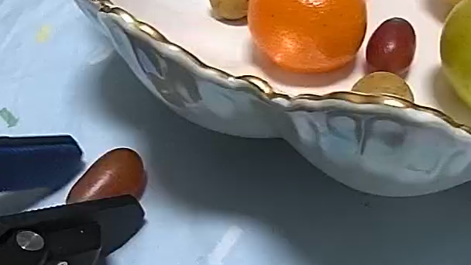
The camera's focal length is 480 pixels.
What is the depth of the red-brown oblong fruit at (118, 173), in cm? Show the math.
Actual size ≈ 2.2 cm
Edge pixels: (79, 177), (145, 171)
Size in the image = √((145 - 79)² + (177 - 171)²) = 66 px
Distance = focal length × actual size / size in the image = 480 × 2.2 / 66 = 16.0 cm
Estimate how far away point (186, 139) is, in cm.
17.5
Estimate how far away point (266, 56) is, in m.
0.188
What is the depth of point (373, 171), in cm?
10.4
